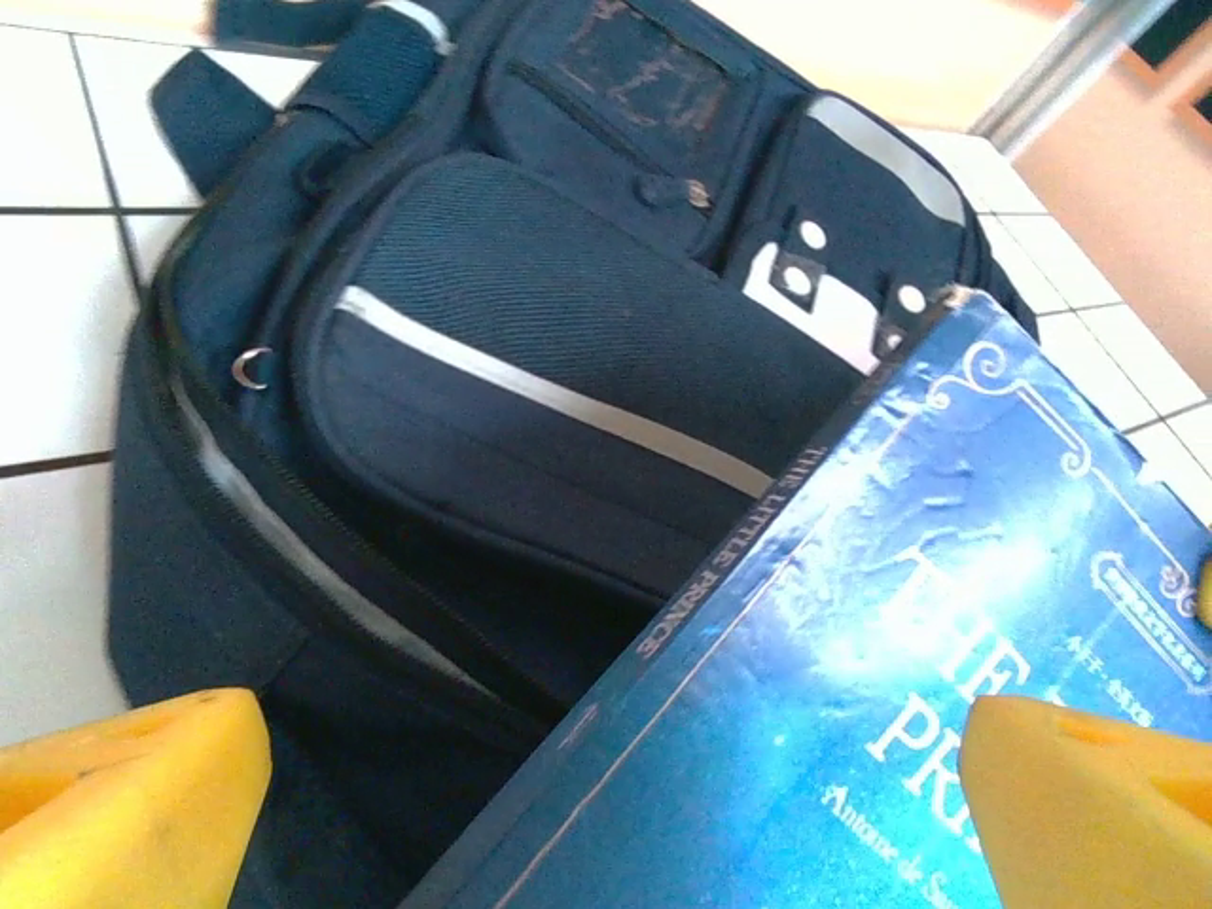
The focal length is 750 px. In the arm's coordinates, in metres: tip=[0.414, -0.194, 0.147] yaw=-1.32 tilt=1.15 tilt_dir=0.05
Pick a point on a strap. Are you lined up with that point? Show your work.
Strap: at (209, 112)
Spot straight below the gripper: (536, 782)
Gap right in the image: about -0.121 m
Gap up in the image: about 0.255 m
Image right, in the arm's axes = (cos(yaw), sin(yaw)) = (cos(-1.32), sin(-1.32)) = (0.248, -0.969)
Image up, in the arm's axes = (-sin(yaw), cos(yaw)) = (0.969, 0.248)
Move = gap right * image right + gap up * image up = -0.121 * (0.248, -0.969) + 0.255 * (0.969, 0.248) = (0.217, 0.180) m
Target = tip + move = (0.414, -0.194) + (0.217, 0.180) = (0.631, -0.014) m
Length of the move = sqrt(0.217^2 + 0.180^2) = 0.282 m
Lined up (within 0.02 m)? 0.282 >= 0.02, so no
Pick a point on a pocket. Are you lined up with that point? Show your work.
Pocket: at (540, 383)
Spot straight below the gripper: (536, 782)
Gap right in the image: about 0.012 m
Gap up in the image: about 0.127 m
Image right, in the arm's axes = (cos(yaw), sin(yaw)) = (cos(-1.32), sin(-1.32)) = (0.248, -0.969)
Image up, in the arm's axes = (-sin(yaw), cos(yaw)) = (0.969, 0.248)
Move = gap right * image right + gap up * image up = 0.012 * (0.248, -0.969) + 0.127 * (0.969, 0.248) = (0.126, 0.020) m
Target = tip + move = (0.414, -0.194) + (0.126, 0.020) = (0.540, -0.174) m
Length of the move = sqrt(0.126^2 + 0.020^2) = 0.128 m
Lined up (within 0.02 m)? 0.128 >= 0.02, so no
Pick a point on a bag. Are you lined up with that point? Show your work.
Bag: at (506, 307)
Spot straight below the gripper: (536, 782)
Gap right in the image: about -0.002 m
Gap up in the image: about 0.153 m
Image right, in the arm's axes = (cos(yaw), sin(yaw)) = (cos(-1.32), sin(-1.32)) = (0.248, -0.969)
Image up, in the arm's axes = (-sin(yaw), cos(yaw)) = (0.969, 0.248)
Move = gap right * image right + gap up * image up = -0.002 * (0.248, -0.969) + 0.153 * (0.969, 0.248) = (0.148, 0.040) m
Target = tip + move = (0.414, -0.194) + (0.148, 0.040) = (0.562, -0.154) m
Length of the move = sqrt(0.148^2 + 0.040^2) = 0.153 m
Lined up (within 0.02 m)? 0.153 >= 0.02, so no
